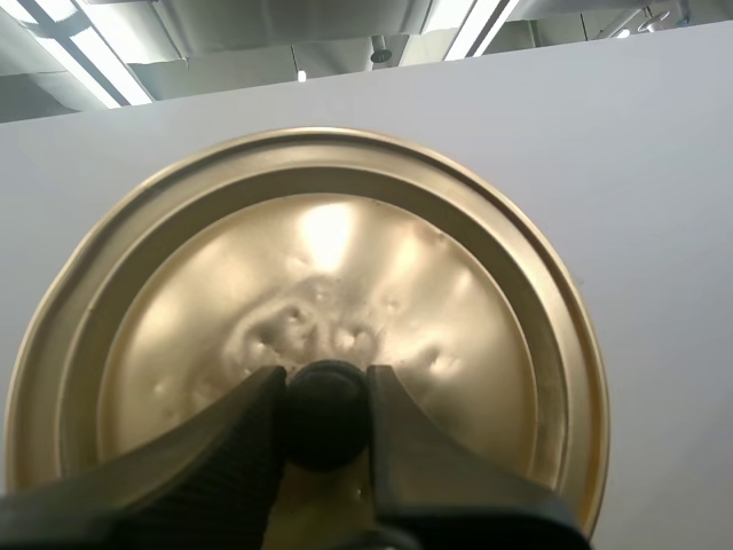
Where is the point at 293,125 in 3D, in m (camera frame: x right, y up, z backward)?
(-0.078, 0.144, -0.430)

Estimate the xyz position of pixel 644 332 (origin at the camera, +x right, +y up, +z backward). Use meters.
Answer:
(0.267, -0.059, -0.439)

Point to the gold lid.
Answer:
(333, 245)

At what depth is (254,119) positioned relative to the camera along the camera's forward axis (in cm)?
42.4

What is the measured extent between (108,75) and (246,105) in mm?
1205

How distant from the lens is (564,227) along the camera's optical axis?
44.2 centimetres

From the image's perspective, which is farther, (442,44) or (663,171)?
(442,44)

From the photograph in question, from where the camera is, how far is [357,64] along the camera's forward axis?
1.711m

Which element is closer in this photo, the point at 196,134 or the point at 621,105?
the point at 196,134

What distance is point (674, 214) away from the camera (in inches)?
17.91

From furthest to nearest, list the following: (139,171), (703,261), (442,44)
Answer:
(442,44), (703,261), (139,171)

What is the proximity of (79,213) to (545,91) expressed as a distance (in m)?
0.470

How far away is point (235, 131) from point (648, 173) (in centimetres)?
42.2

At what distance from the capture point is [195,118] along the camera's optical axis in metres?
0.419

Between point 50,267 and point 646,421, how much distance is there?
22.74 inches

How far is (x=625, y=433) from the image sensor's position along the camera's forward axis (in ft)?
1.432

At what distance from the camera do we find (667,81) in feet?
1.577

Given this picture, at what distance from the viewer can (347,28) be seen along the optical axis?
4.444ft
